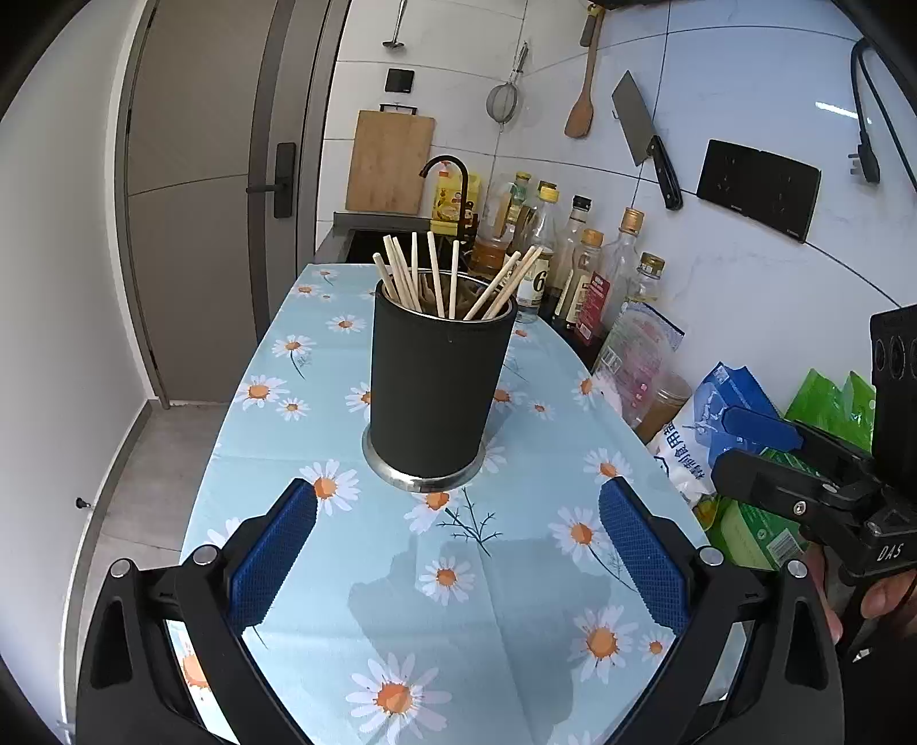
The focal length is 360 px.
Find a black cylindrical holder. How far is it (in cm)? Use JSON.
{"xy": [434, 368], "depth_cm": 24.0}
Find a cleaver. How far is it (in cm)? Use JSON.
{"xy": [645, 143], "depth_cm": 40.2}
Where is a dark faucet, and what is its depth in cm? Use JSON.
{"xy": [459, 228], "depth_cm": 108.4}
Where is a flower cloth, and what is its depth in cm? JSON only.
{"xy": [485, 611], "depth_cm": 22.1}
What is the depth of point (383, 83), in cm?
83.9
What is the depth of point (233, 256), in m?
1.09
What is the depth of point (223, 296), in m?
1.18
